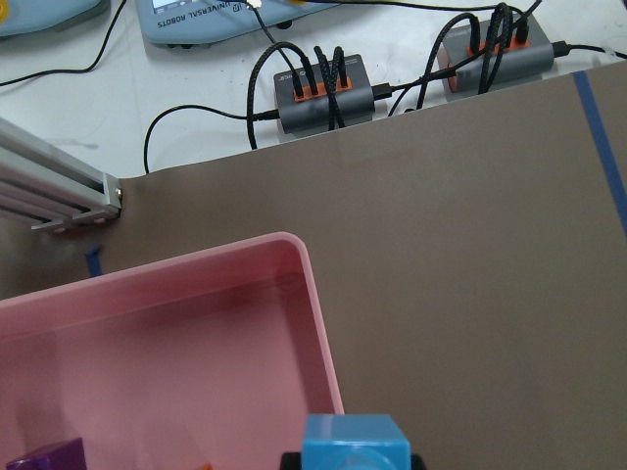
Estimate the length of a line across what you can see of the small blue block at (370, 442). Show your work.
Actual span ≈ 2.9 cm
Edge pixels: (303, 442), (408, 442)
Apparent span = 408 - 303 = 105 px
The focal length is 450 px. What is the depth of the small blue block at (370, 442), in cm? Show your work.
Depth = focal length · actual span / apparent span = 450 · 2.9 / 105 = 12.4 cm
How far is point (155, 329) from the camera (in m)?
0.35
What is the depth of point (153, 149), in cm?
49.0
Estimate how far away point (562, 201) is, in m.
0.33
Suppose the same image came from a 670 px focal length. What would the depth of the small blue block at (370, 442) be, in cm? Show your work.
Depth = focal length · actual span / apparent span = 670 · 2.9 / 105 = 18.5 cm
